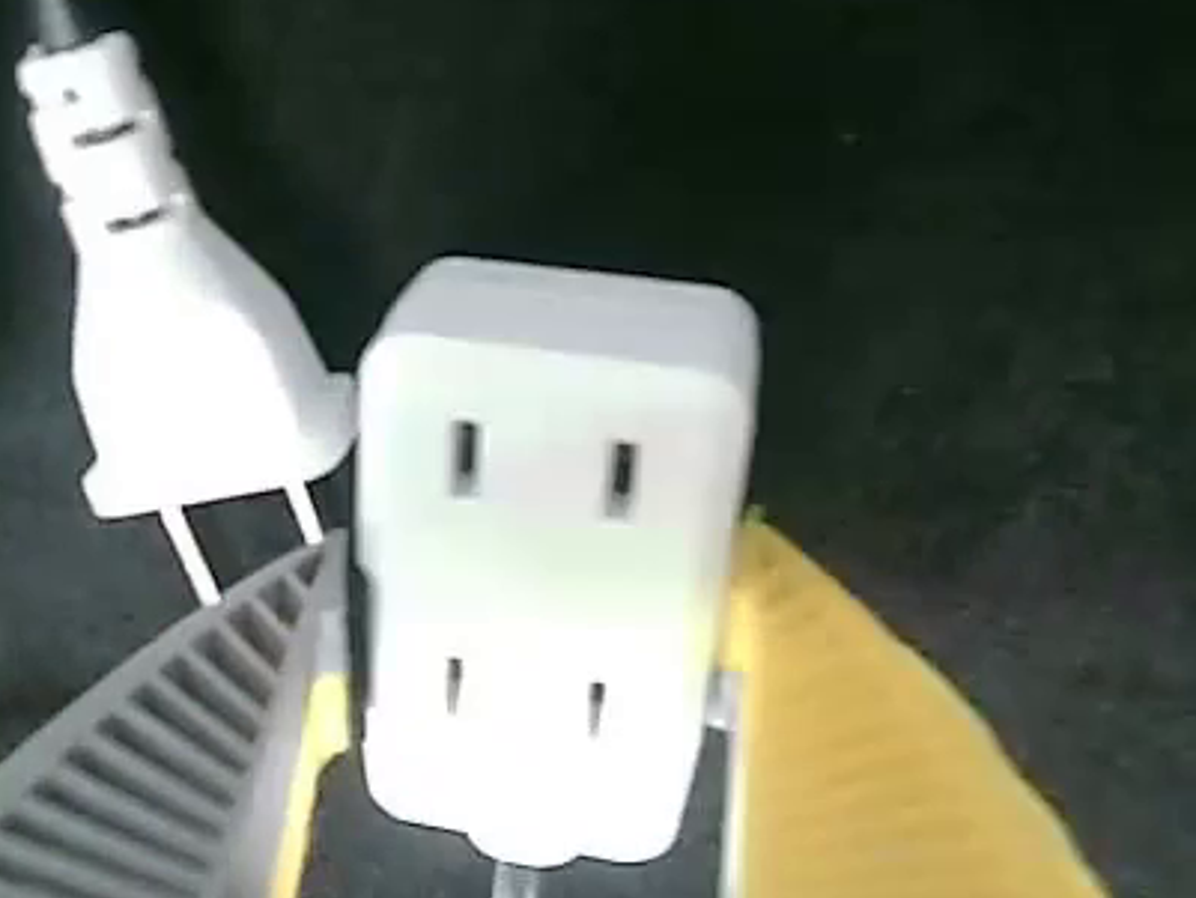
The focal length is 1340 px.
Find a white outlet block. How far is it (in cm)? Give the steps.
Pixel: (553, 532)
Edges: (359, 545), (721, 586)
Apparent span = √((721 − 359)² + (586 − 545)²) = 364 px
Actual span ≈ 3.3 cm
Depth = focal length × actual span / apparent span = 1340 × 3.3 / 364 = 12.1 cm
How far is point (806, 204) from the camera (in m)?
0.138
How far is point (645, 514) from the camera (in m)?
0.115
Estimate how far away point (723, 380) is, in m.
0.110
